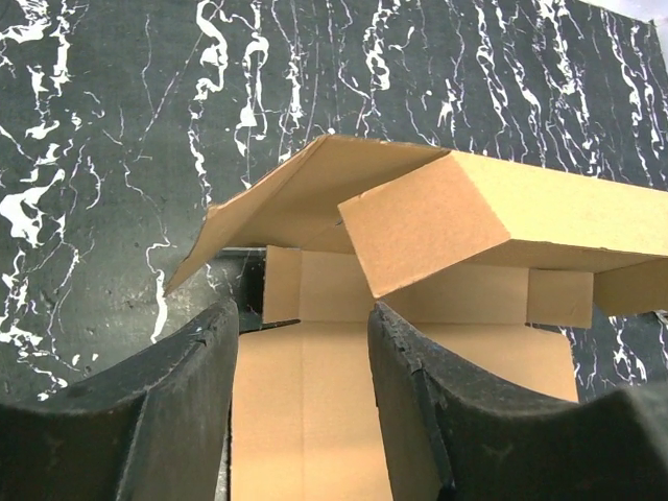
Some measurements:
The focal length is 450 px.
Which lies at the greater depth: the raised panel at (521, 208) or the flat cardboard at (302, 418)? Answer in a sentence.
Answer:
Ranking the raised panel at (521, 208) and the flat cardboard at (302, 418) by depth, the farther comes out as the flat cardboard.
Let me know the depth of the surface at (529, 367). Answer in a sentence.
Answer:
The surface at (529, 367) sits 18.1 inches from the camera.
distance camera the surface at (293, 108)
Answer in a sentence.
Answer:
The distance from the camera to the surface at (293, 108) is 16.1 inches.
What depth would a depth sensor at the camera report for the surface at (397, 22)? Answer in a sentence.
Answer:
The surface at (397, 22) appears at a camera distance of 19.4 inches.
How long would a straight line from the surface at (599, 174) to the raised panel at (521, 208) be? Answer in a sentence.
Answer:
Between the surface at (599, 174) and the raised panel at (521, 208), the distance is 18.8 inches.
The surface at (395, 248) vs the surface at (599, 174), which is nearer the lens? Answer in a sentence.
Answer:
Checking the surface at (395, 248) against the surface at (599, 174), the one with less depth is the surface at (395, 248).
Okay, the surface at (408, 430) versus the surface at (262, 342): which one's closer to the camera? Answer in a sentence.
Answer:
Comparing the surface at (408, 430) with the surface at (262, 342), the nearer to the camera is the surface at (408, 430).
